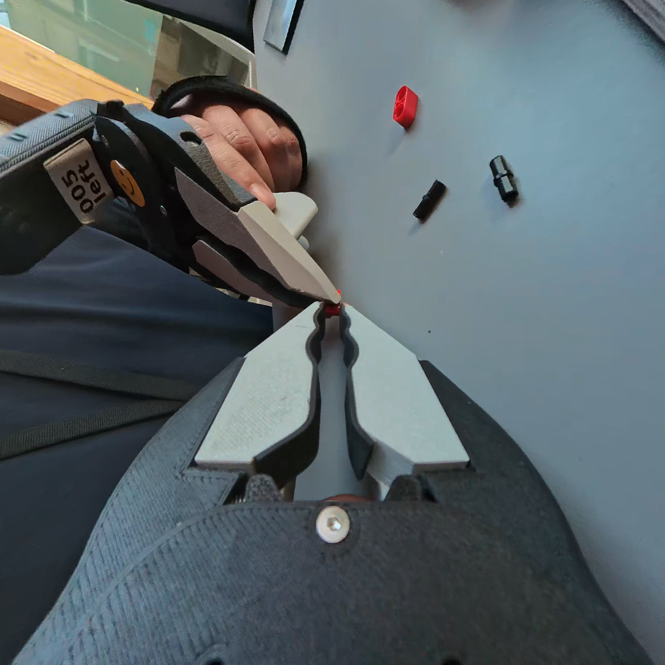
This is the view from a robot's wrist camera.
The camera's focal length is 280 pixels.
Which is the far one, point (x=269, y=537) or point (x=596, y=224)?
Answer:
Point (x=596, y=224).
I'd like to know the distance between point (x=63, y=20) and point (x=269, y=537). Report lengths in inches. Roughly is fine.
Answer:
190in.
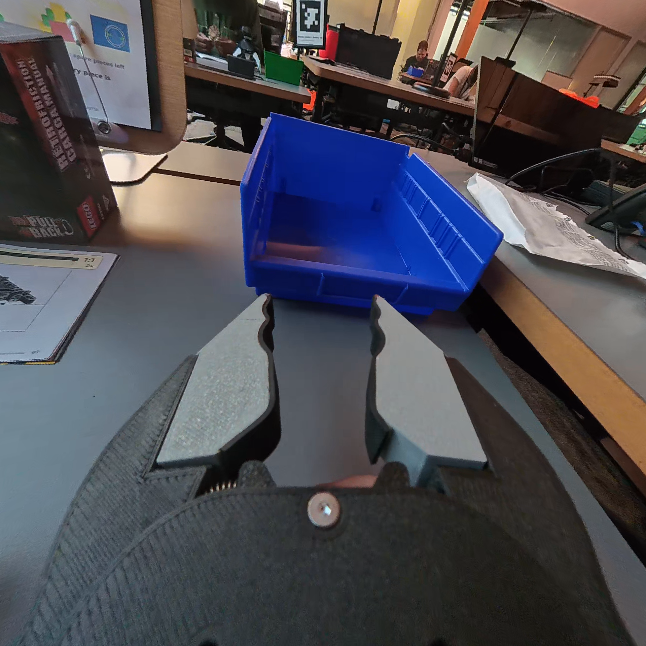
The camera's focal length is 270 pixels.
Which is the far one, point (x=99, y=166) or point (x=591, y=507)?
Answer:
Point (x=99, y=166).
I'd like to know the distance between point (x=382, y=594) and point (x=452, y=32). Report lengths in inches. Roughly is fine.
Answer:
218in.
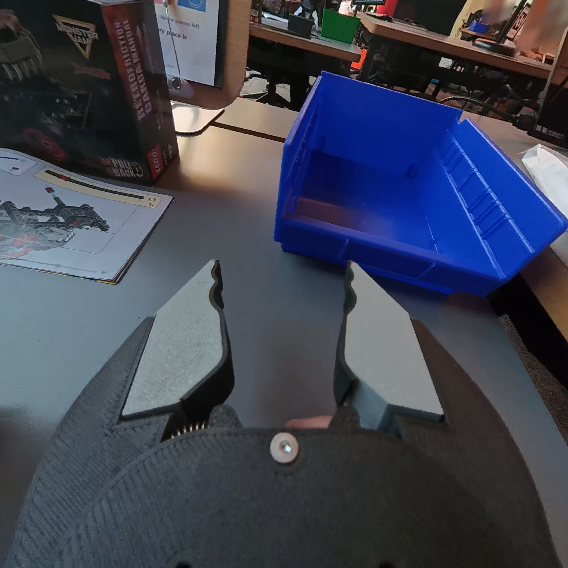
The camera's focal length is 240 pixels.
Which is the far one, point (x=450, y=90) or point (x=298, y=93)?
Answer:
Point (x=450, y=90).
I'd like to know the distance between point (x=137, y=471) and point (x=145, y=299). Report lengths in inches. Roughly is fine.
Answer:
7in.
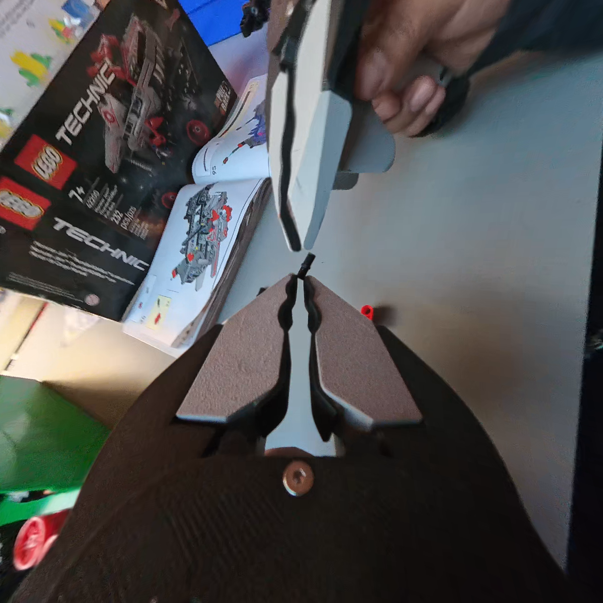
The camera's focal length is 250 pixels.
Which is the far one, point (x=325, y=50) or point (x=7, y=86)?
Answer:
Point (x=7, y=86).
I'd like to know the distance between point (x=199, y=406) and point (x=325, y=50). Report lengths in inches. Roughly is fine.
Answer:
5in.
